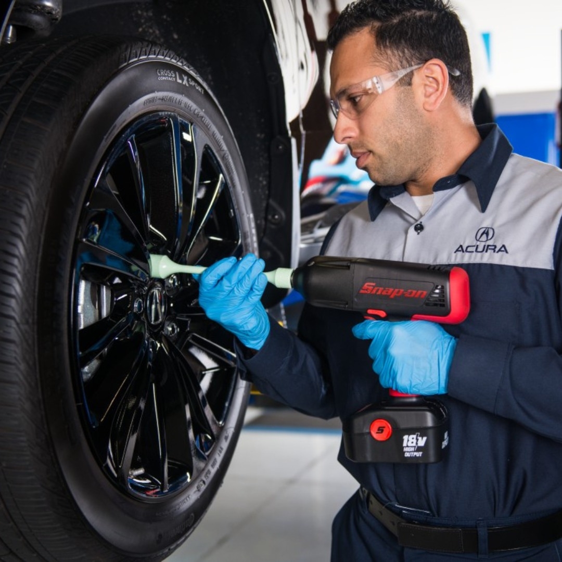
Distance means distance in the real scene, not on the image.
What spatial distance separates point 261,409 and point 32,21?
3618mm

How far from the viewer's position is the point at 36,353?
42.7 inches

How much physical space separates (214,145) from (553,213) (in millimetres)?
753

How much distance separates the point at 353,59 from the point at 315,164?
777 mm

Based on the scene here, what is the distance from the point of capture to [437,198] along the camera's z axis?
1.65 m

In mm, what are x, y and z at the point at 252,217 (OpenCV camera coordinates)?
(-75, -163, 1910)

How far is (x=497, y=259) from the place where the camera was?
4.99 feet

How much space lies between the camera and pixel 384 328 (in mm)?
1481

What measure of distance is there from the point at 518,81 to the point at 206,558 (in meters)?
6.54

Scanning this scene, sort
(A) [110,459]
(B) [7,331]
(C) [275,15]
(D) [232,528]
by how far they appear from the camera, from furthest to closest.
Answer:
(D) [232,528] → (C) [275,15] → (A) [110,459] → (B) [7,331]

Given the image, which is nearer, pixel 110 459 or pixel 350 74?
pixel 110 459

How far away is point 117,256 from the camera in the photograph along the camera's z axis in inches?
52.4

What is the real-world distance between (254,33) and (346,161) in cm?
68

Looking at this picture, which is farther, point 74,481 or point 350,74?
point 350,74

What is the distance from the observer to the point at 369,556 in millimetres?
1691

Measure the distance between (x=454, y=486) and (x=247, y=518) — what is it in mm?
1826

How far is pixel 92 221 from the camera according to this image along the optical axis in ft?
4.06

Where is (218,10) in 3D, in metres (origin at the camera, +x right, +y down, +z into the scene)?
(-0.17, -0.72, 1.97)

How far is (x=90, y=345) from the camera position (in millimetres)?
1277

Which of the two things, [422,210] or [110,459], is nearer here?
[110,459]

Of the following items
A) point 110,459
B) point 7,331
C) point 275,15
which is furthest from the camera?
point 275,15

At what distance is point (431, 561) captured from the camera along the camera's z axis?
5.08 feet

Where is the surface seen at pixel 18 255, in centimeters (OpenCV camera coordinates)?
(-37, -4, 106)
